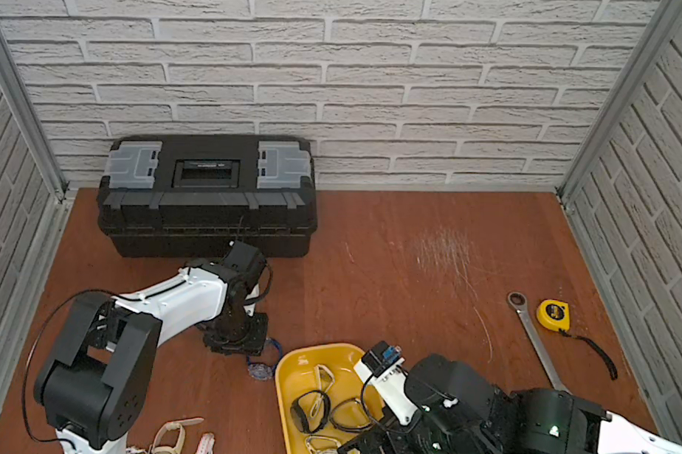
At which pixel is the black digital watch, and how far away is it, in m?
(309, 410), 0.886 m
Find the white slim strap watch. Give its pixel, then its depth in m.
(325, 379), 0.911 m
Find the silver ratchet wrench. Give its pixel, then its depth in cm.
(517, 300), 104.1 cm
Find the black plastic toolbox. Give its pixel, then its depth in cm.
(159, 196), 97.7 cm
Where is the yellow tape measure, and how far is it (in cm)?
(554, 315), 99.6 cm
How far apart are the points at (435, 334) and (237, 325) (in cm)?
39.7
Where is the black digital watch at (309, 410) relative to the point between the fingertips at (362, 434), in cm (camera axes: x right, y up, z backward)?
-6.3, -2.5, -18.1
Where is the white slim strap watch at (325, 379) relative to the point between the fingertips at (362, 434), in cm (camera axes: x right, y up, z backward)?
-3.4, 2.0, -20.5
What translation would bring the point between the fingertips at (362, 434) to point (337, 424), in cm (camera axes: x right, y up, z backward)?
-1.7, -4.7, -17.6
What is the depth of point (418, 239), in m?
1.142
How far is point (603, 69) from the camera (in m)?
1.039
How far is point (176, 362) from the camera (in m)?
0.956
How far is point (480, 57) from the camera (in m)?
1.027
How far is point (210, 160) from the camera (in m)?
1.032
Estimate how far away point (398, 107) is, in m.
1.117
